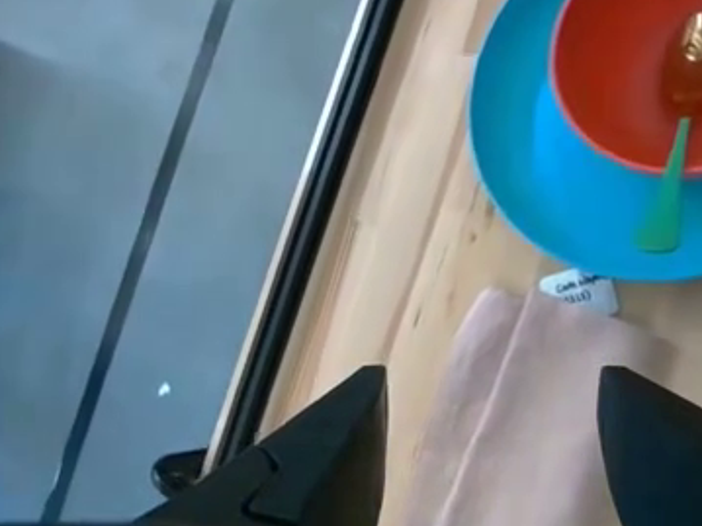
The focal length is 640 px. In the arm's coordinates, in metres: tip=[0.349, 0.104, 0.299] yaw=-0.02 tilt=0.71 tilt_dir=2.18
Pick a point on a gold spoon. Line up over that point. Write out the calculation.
Gold spoon: pixel (701, 42)
Spot straight below the gripper: (700, 416)
Error right in the image ≈ 0.023 m
Error up in the image ≈ 0.221 m
Image right, in the arm's axes = (cos(yaw), sin(yaw)) = (cos(-0.02), sin(-0.02)) = (1.000, -0.020)
Image up, in the arm's axes = (-sin(yaw), cos(yaw)) = (0.020, 1.000)
Move = error right × image right + error up × image up = 0.023 × (1.000, -0.020) + 0.221 × (0.020, 1.000) = (0.027, 0.221) m
Target = tip + move = (0.349, 0.104) + (0.027, 0.221) = (0.376, 0.325) m
Distance to move = √(0.027² + 0.221²) = 0.223 m
Lined up already (within 0.02 m)? 0.223 ≥ 0.02, so no
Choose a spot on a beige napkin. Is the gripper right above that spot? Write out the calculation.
Beige napkin: pixel (501, 444)
Spot straight below the gripper: (700, 416)
Error right in the image ≈ -0.125 m
Error up in the image ≈ -0.017 m
Image right, in the arm's axes = (cos(yaw), sin(yaw)) = (cos(-0.02), sin(-0.02)) = (1.000, -0.020)
Image up, in the arm's axes = (-sin(yaw), cos(yaw)) = (0.020, 1.000)
Move = error right × image right + error up × image up = -0.125 × (1.000, -0.020) + (-0.017) × (0.020, 1.000) = (-0.125, -0.015) m
Target = tip + move = (0.349, 0.104) + (-0.125, -0.015) = (0.224, 0.089) m
Distance to move = √((-0.125)² + (-0.015)²) = 0.126 m
Lined up (within 0.02 m)? 0.126 ≥ 0.02, so no
